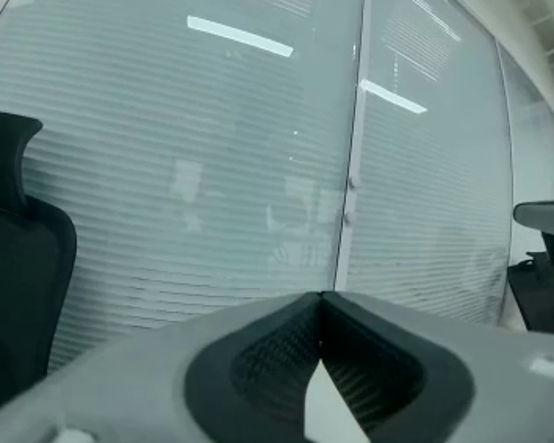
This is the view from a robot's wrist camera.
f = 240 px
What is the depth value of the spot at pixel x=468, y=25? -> I'd estimate 29.0 in.
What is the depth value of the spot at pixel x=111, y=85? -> I'd estimate 16.8 in.
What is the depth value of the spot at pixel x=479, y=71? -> I'd estimate 29.9 in.
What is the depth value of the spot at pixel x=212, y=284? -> I'd estimate 20.8 in.
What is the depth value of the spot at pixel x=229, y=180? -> I'd estimate 20.4 in.
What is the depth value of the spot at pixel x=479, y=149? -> I'd estimate 30.1 in.
